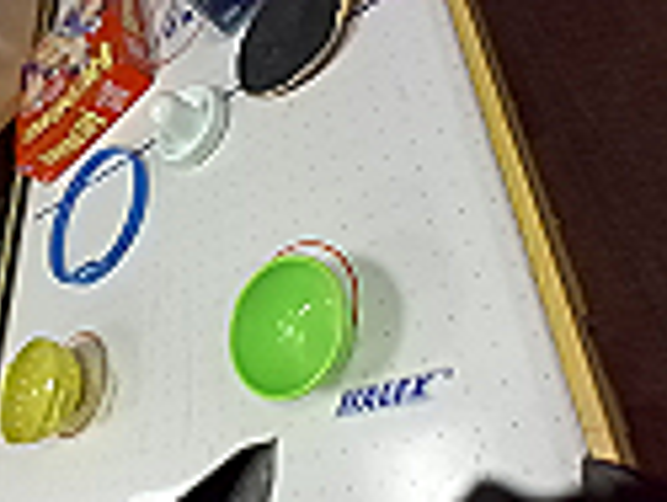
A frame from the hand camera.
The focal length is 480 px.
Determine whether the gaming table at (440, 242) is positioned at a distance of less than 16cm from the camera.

Nope.

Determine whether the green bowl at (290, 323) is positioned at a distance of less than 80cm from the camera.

Yep.

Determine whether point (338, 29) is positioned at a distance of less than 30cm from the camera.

Nope.

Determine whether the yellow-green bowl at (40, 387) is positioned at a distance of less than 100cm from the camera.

Yep.

